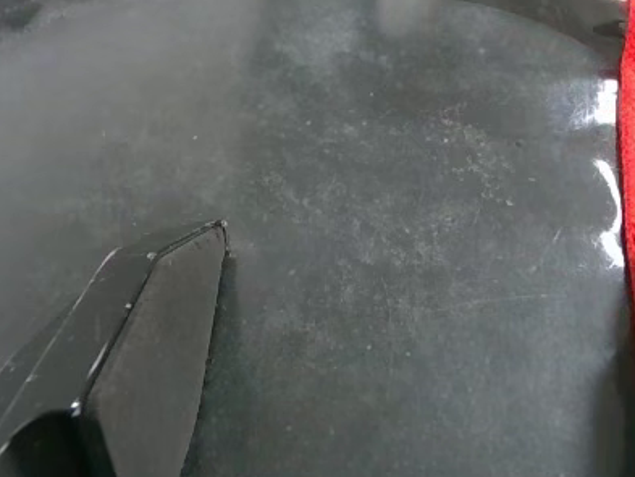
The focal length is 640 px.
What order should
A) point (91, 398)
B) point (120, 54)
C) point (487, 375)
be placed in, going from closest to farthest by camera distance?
point (91, 398) → point (487, 375) → point (120, 54)

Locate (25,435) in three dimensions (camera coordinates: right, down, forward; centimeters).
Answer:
(-2.6, 1.8, 6.2)

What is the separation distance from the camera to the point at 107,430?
66 mm

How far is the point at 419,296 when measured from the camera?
104 millimetres

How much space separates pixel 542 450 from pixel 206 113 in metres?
0.083

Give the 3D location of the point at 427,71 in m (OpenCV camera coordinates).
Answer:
(0.022, -0.033, 0.123)

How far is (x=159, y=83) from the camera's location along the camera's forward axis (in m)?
0.128

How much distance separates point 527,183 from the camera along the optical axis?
11.1 cm

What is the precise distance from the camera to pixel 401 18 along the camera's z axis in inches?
5.04

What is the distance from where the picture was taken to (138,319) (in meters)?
0.074

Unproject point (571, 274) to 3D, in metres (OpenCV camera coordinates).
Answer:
(0.042, 0.006, 0.103)

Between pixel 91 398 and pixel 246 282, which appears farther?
pixel 246 282

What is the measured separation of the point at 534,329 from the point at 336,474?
0.122 ft

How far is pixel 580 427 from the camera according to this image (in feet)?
0.299

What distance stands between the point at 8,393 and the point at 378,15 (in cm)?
9.8

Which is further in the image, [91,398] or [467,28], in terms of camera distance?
[467,28]

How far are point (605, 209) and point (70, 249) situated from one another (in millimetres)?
92

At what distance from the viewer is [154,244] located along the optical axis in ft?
0.292

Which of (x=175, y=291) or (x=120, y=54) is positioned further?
(x=120, y=54)

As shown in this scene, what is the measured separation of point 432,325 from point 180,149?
57 millimetres

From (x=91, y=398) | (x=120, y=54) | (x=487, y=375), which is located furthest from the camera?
(x=120, y=54)

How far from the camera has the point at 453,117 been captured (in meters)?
0.119
